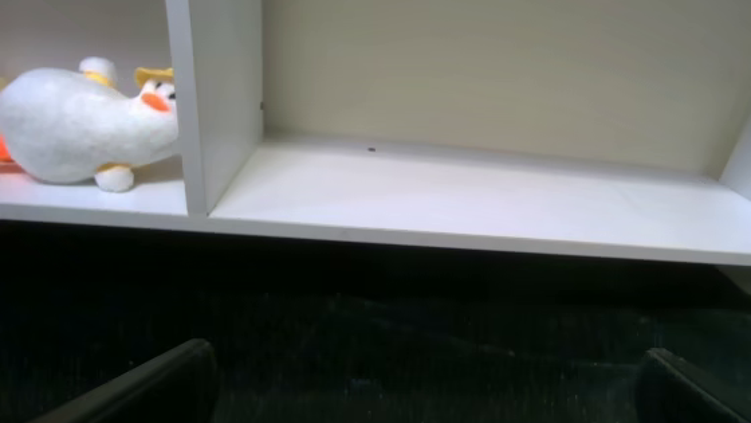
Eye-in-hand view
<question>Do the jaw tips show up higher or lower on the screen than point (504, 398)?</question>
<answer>higher</answer>
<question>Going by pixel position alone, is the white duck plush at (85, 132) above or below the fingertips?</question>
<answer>above</answer>
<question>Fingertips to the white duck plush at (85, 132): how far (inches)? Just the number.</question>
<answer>12</answer>
